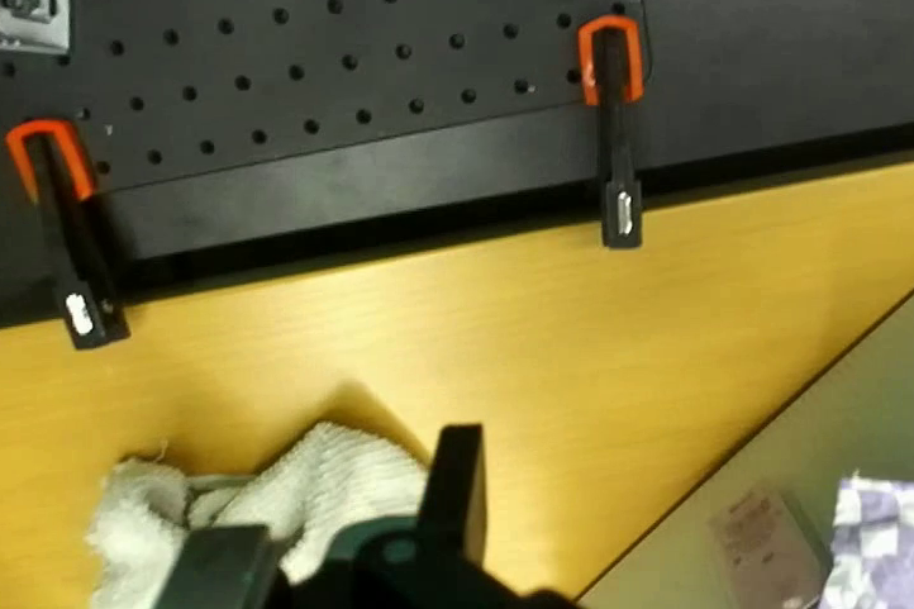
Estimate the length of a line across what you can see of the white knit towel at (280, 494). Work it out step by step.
Real span ≈ 15.3 cm
Opposite edges: (104, 562), (400, 449)
Span in the image = √((400 − 104)² + (562 − 449)²) = 317 px
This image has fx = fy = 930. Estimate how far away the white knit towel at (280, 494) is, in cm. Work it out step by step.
Distance = focal length × real span ÷ span in the image = 930 × 15.3 ÷ 317 = 44.9 cm
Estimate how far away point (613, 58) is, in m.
0.424
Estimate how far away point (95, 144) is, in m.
0.435
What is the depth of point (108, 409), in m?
0.498
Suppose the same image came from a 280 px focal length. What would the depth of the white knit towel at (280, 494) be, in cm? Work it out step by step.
Distance = focal length × real span ÷ span in the image = 280 × 15.3 ÷ 317 = 13.5 cm
